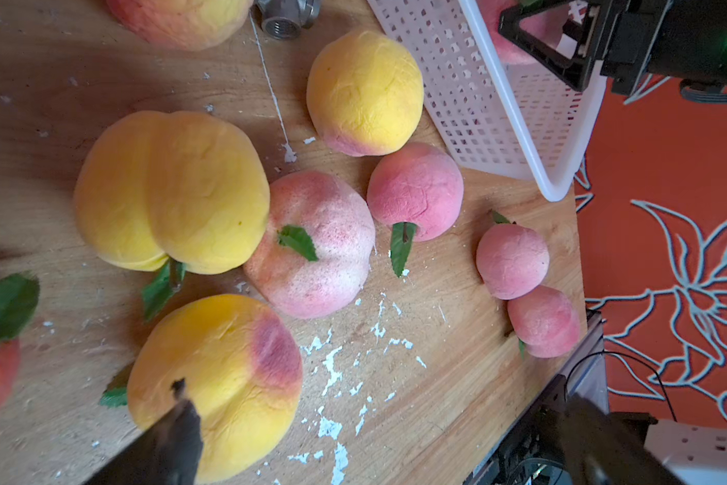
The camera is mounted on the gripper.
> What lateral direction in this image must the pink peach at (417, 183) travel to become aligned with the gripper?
left
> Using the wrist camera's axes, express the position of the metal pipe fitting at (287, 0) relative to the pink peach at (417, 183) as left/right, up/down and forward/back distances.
8.8 cm left, 10.8 cm up and 2.5 cm back
